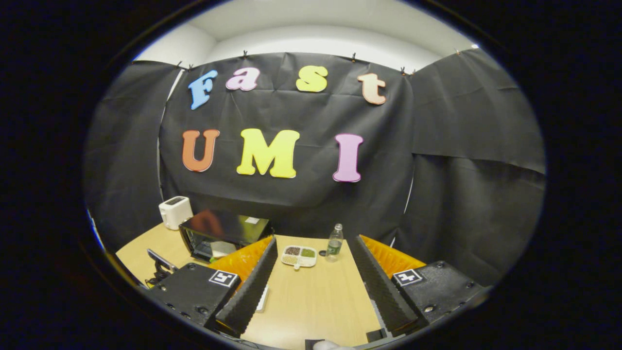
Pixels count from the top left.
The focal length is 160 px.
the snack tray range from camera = 61.6 centimetres
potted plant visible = No
